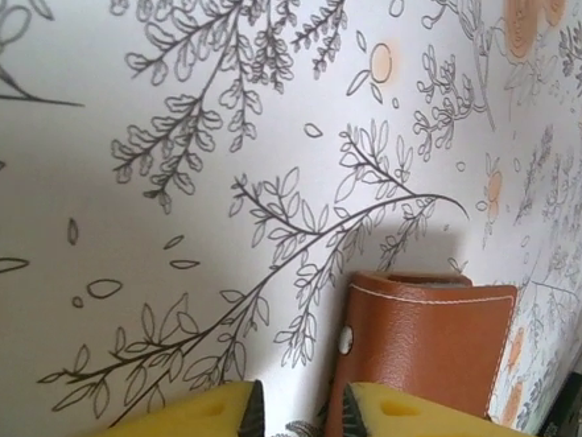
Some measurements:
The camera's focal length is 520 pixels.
Which is the more faraway one, pixel (48, 213) or the card holder near (434, 336)? The card holder near (434, 336).
Depth of pixel (374, 52) from the viewer? 0.113 meters.
For this image, determine the depth of pixel (17, 115). 0.059 meters.
What's the camera depth reading for pixel (481, 275)? 0.195 meters.
depth of pixel (463, 333) 0.133 meters.
